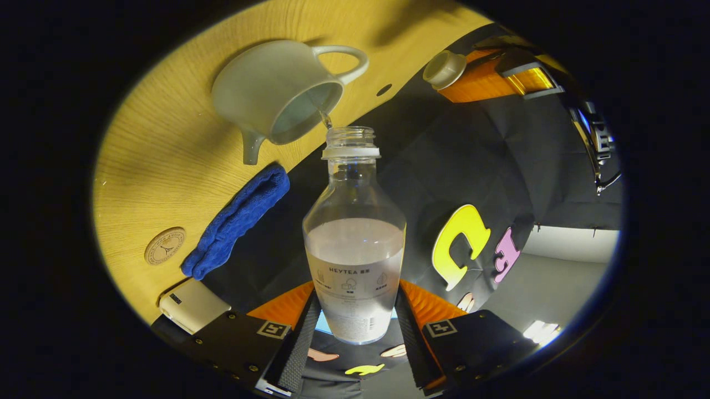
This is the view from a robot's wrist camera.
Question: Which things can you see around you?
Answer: I can see a clear plastic bottle, a pale pot with a handle and spout, a blue cloth, a round coaster-like disc, a small pale box-like object and my gripper's jaws.

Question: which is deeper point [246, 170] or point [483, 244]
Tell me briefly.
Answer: For point [246, 170] versus point [483, 244], the deeper object is point [483, 244].

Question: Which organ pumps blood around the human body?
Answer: The heart

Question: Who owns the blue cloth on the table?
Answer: I can't tell who owns the blue cloth from the photo.

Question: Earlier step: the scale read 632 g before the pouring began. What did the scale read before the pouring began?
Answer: 632 g

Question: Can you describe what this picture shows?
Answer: A wide, round view from my gripper shows a bottle held between the jaws near the mouth of a pale pot, with a wooden table and a dark area with colourful letter-like shapes around them.

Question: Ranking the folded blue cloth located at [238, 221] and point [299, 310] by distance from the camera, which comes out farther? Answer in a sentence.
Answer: Of the folded blue cloth located at [238, 221] and point [299, 310], the one farther from the camera is the folded blue cloth located at [238, 221].

